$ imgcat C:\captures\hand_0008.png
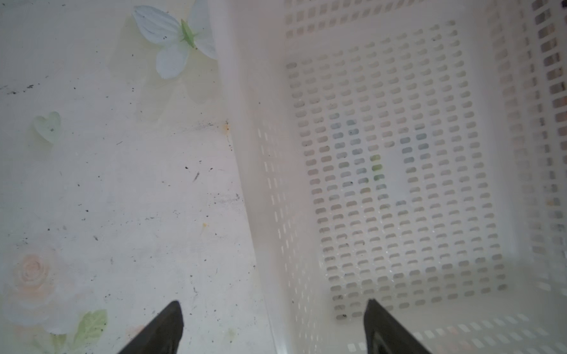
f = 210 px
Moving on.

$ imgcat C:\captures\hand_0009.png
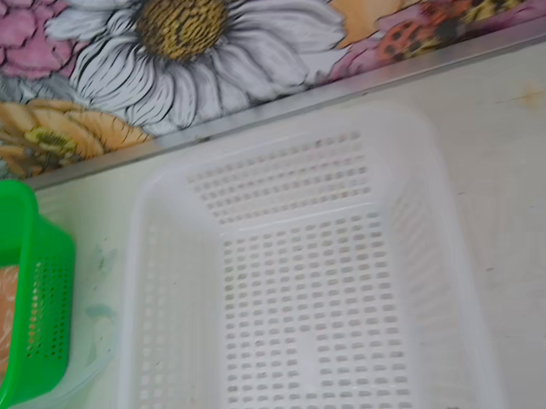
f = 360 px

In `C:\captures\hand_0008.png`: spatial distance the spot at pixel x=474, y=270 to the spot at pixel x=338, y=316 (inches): 5.5
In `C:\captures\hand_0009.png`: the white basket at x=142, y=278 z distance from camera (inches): 12.2
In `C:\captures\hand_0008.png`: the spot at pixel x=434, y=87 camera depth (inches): 9.0
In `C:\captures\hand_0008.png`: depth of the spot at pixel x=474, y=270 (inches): 8.6
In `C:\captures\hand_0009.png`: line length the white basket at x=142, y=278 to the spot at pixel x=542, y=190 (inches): 14.2
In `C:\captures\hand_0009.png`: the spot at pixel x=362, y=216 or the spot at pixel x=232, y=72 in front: spot at pixel x=362, y=216
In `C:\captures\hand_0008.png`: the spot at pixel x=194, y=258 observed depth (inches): 8.9
